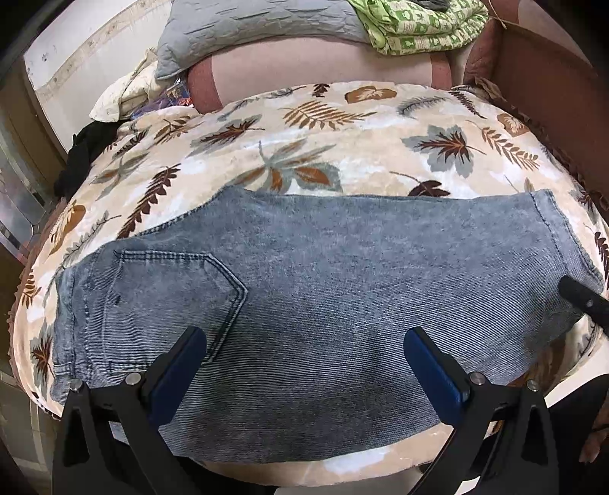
For pixel 431,366 and pixel 216,401, whose distance to the camera is larger? -> pixel 216,401
Camera-to-pixel 283,377 range? No need to be exact. Don't use digits. -> five inches
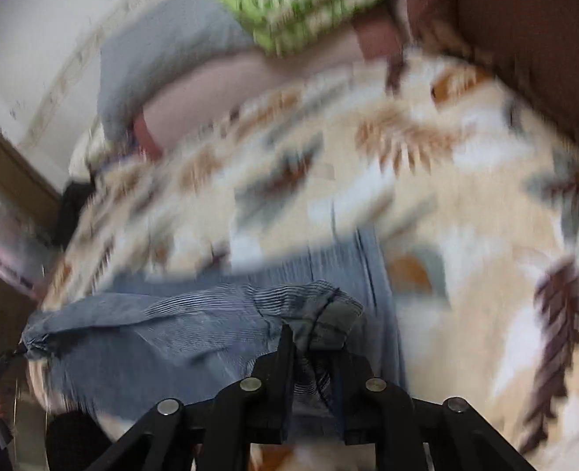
For pixel 432,373 and pixel 446,287, whose distance to the camera is larger? -> pixel 446,287
Camera-to-pixel 462,54 range? No need to be exact. Don't use digits. -> thirteen inches
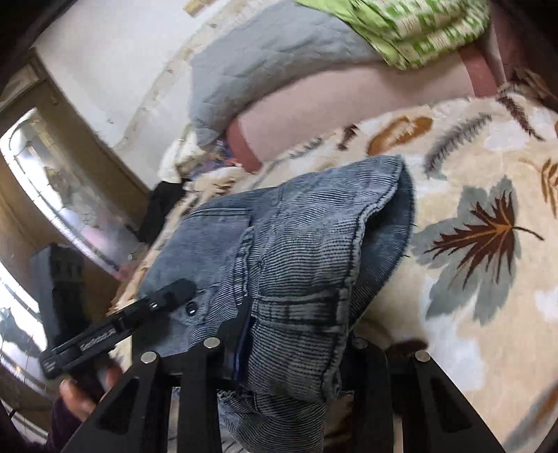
For pixel 341,241 and pixel 203,170, whose distance to the camera is larger? -> pixel 203,170
Camera-to-pixel 198,122 range? No need to be exact. Don't use digits. -> twenty-two inches
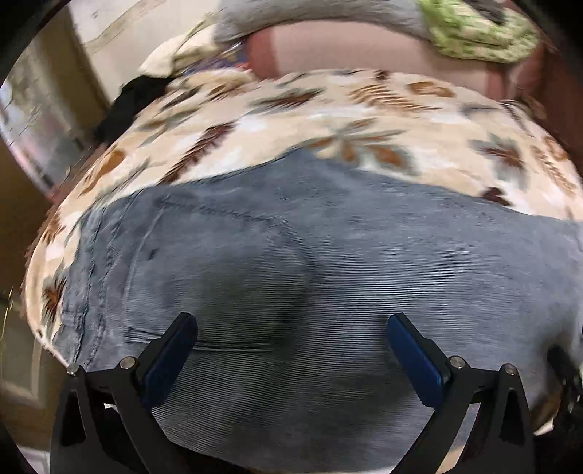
For pixel 351,77 and pixel 407,110, whose distance to the camera is larger? -> pixel 351,77
Camera-to-pixel 392,379 range? No need to be exact. Don't use digits. -> four inches
